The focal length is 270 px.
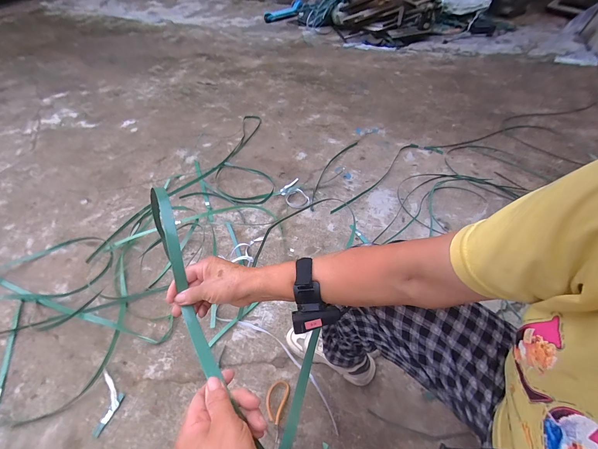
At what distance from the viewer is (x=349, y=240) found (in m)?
1.03

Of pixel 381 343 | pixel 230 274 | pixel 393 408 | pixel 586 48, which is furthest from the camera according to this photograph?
pixel 586 48

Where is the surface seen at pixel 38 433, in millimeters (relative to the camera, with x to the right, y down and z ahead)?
(-651, 522, 670)

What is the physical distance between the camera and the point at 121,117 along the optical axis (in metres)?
1.70

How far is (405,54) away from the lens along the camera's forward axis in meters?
1.94

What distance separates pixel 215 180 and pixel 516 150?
4.571 feet

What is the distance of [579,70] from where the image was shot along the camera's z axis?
4.960 feet

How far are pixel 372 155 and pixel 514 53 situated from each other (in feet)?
4.33

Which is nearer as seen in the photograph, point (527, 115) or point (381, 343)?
point (381, 343)

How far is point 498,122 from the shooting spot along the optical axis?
134.9 cm

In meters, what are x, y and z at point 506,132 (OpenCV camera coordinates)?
(1.013, -0.446, 1.310)

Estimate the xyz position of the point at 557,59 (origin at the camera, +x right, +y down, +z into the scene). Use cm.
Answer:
(154.0, -97.9, 159.7)

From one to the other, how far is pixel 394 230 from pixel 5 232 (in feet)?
5.18

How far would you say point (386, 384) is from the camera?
0.71 metres

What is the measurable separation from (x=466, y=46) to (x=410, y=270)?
86.09 inches

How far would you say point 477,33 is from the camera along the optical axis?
1842mm

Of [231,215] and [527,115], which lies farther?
[527,115]

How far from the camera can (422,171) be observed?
1214 millimetres

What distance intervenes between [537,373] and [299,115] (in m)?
1.60

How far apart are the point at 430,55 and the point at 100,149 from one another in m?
2.18

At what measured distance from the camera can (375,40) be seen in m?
2.11

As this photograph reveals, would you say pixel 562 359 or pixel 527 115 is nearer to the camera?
pixel 562 359

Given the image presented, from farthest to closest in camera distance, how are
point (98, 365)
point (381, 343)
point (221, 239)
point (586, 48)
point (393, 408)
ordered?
point (586, 48), point (221, 239), point (98, 365), point (393, 408), point (381, 343)
